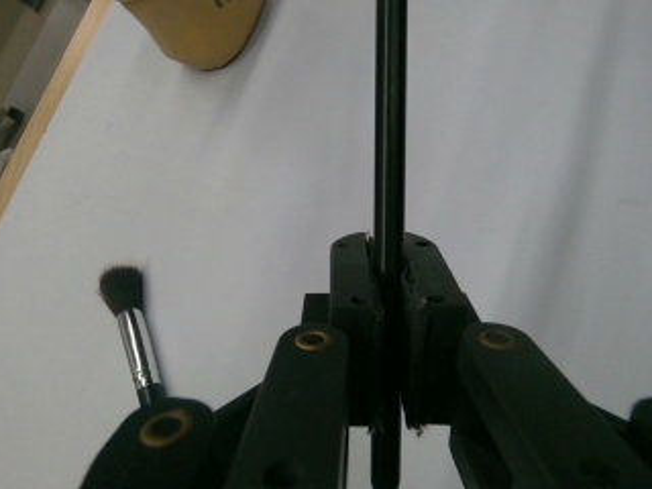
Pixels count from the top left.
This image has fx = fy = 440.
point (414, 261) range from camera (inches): 4
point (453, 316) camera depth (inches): 3
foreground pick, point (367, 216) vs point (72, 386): point (367, 216)
